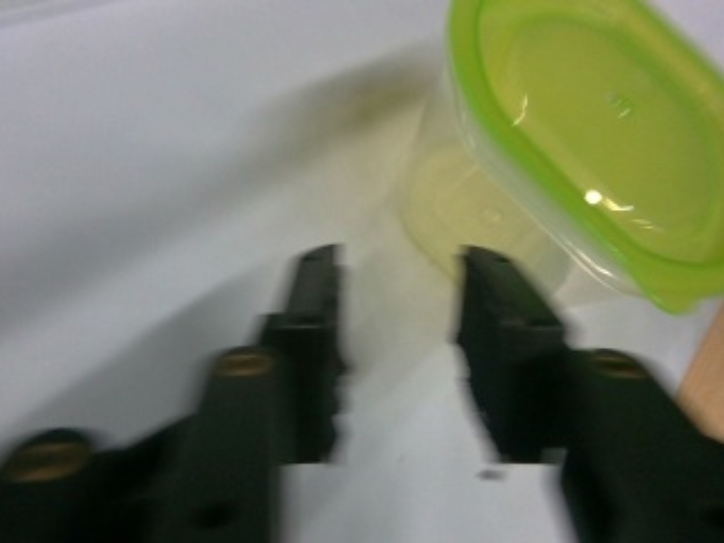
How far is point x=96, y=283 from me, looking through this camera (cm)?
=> 11.8cm
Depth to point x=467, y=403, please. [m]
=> 0.143m
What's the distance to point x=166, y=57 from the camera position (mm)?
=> 154mm
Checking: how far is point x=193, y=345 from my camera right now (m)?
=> 0.121m
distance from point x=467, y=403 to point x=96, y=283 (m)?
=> 0.105m
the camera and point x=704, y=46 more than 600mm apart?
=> no
